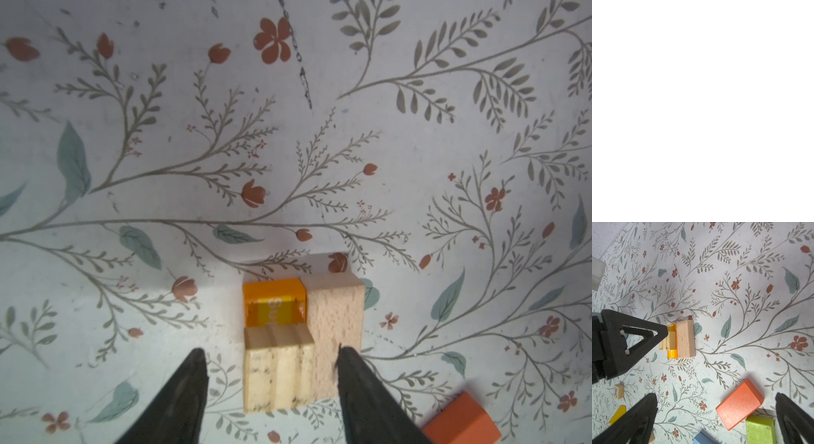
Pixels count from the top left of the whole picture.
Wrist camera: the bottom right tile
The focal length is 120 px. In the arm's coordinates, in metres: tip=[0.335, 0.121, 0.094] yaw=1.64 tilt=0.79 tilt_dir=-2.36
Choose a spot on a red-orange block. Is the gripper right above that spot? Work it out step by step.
Red-orange block: pixel (740, 402)
Where the gripper would land: (749, 377)
Offset right in the image ≈ -0.010 m
Offset up in the image ≈ -0.028 m
Image right, in the arm's axes = (cos(yaw), sin(yaw)) = (cos(1.64), sin(1.64)) = (-0.069, 0.998)
Image up, in the arm's axes = (-sin(yaw), cos(yaw)) = (-0.998, -0.069)
Move = offset right × image right + offset up × image up = -0.010 × (-0.069, 0.998) + (-0.028) × (-0.998, -0.069) = (0.029, -0.008) m
New position = tip + move = (0.335, 0.121) + (0.029, -0.008) = (0.364, 0.113) m
Distance to move = √(0.029² + (-0.008)²) = 0.030 m
Lined up (within 0.02 m)? 0.030 ≥ 0.02, so no
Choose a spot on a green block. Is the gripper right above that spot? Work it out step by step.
Green block: pixel (760, 429)
Where the gripper would land: (749, 377)
Offset right in the image ≈ 0.014 m
Offset up in the image ≈ -0.051 m
Image right, in the arm's axes = (cos(yaw), sin(yaw)) = (cos(1.64), sin(1.64)) = (-0.069, 0.998)
Image up, in the arm's axes = (-sin(yaw), cos(yaw)) = (-0.998, -0.069)
Move = offset right × image right + offset up × image up = 0.014 × (-0.069, 0.998) + (-0.051) × (-0.998, -0.069) = (0.050, 0.017) m
New position = tip + move = (0.335, 0.121) + (0.050, 0.017) = (0.385, 0.138) m
Distance to move = √(0.050² + 0.017²) = 0.053 m
Lined up (within 0.02 m)? 0.053 ≥ 0.02, so no
